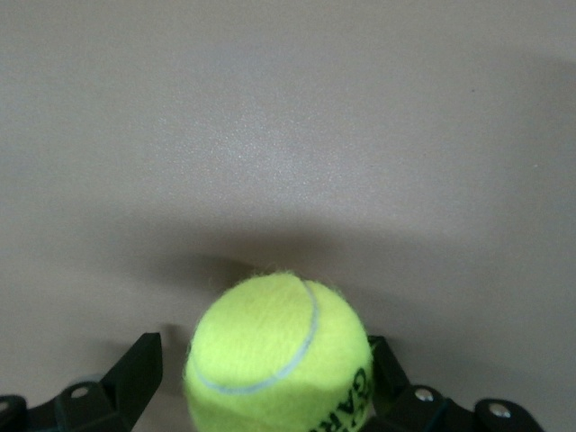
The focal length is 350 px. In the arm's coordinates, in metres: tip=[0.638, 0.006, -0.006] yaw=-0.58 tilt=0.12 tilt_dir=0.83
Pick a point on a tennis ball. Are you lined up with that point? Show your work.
Tennis ball: at (279, 362)
Where the gripper would land: (267, 344)
Offset right in the picture: about 0.006 m
Offset up in the picture: about 0.012 m (measured in the arm's xy plane; from this camera angle, the point appears below the landing spot)
Picture right, in the arm's axes = (cos(yaw), sin(yaw)) = (cos(-0.58), sin(-0.58)) = (0.836, -0.548)
Picture up, in the arm's axes = (-sin(yaw), cos(yaw)) = (0.548, 0.836)
Move = offset right * picture right + offset up * picture up = 0.006 * (0.836, -0.548) + 0.012 * (0.548, 0.836) = (0.012, 0.007) m
Target = tip + move = (0.638, 0.006) + (0.012, 0.007) = (0.650, 0.013) m
Distance to move = sqrt(0.012^2 + 0.007^2) = 0.014 m
Lined up (within 0.02 m)? 0.014 < 0.02, so yes
